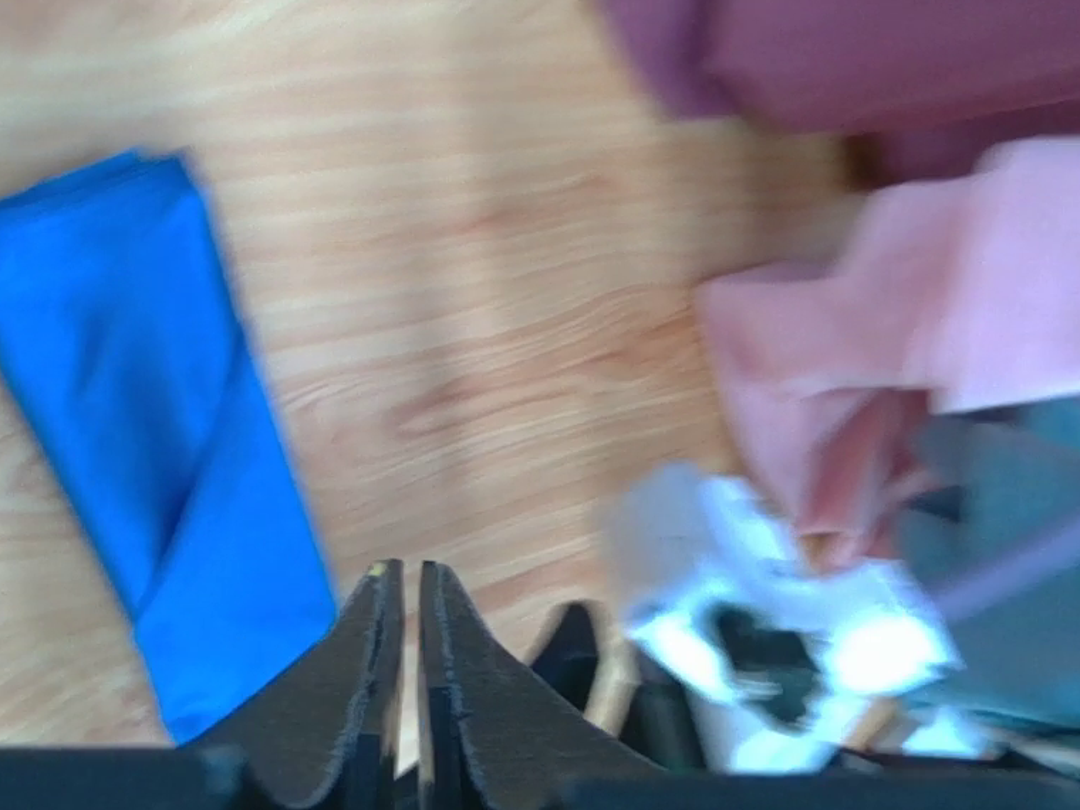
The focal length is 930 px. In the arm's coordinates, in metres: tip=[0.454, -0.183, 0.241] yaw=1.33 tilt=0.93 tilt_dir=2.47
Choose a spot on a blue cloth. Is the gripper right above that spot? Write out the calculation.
Blue cloth: pixel (90, 256)
Where the gripper would land: (124, 486)
Error right in the image: about -0.014 m
Error up in the image: about 0.081 m
Image right, in the arm's axes = (cos(yaw), sin(yaw)) = (cos(1.33), sin(1.33)) = (0.238, 0.971)
Image up, in the arm's axes = (-sin(yaw), cos(yaw)) = (-0.971, 0.238)
Move = error right * image right + error up * image up = -0.014 * (0.238, 0.971) + 0.081 * (-0.971, 0.238) = (-0.082, 0.006) m
Target = tip + move = (0.454, -0.183) + (-0.082, 0.006) = (0.372, -0.177) m
Length of the move = sqrt((-0.082)^2 + 0.006^2) = 0.082 m
Lined up (within 0.02 m)? 0.082 >= 0.02, so no
